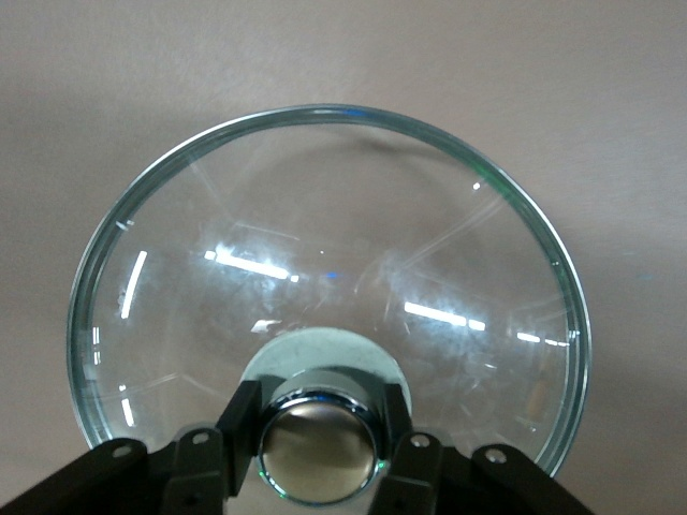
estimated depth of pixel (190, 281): 24.4 centimeters
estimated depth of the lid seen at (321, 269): 24.6 centimeters
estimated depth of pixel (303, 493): 13.9 centimeters
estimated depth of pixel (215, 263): 24.4 centimeters
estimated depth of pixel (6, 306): 28.1 centimeters
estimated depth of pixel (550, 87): 21.9 centimeters
